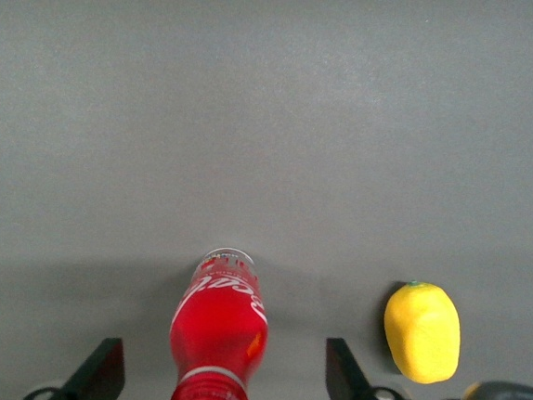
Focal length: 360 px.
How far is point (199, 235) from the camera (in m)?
0.292
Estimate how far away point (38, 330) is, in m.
0.299
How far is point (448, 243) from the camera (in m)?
0.300
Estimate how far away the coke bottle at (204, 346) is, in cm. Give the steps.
True size ≈ 4.4 cm
Edge pixels: (171, 345), (264, 350)
Size in the image = sqrt((264 - 171)^2 + (350 - 345)^2) = 93 px
Depth = focal length * true size / size in the image = 360 * 4.4 / 93 = 17.0 cm
